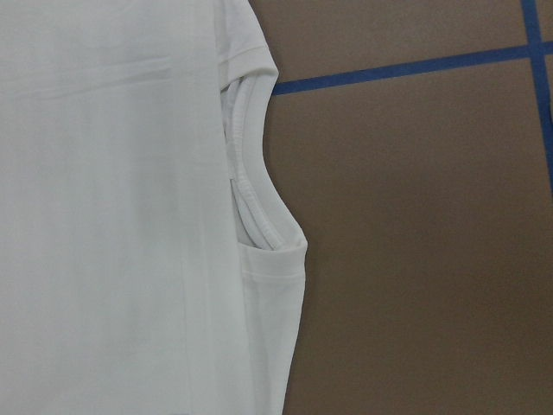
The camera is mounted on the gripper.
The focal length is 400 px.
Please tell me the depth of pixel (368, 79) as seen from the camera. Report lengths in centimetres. The depth is 32.0 centimetres.
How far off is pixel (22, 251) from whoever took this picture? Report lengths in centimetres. About 35.3 centimetres.
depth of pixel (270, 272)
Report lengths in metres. Somewhere near 0.315 metres.
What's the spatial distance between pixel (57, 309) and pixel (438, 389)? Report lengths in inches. About 12.4 inches, straight-line.
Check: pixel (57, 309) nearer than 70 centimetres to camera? yep
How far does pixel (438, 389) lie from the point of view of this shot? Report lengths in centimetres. About 29.2 centimetres.
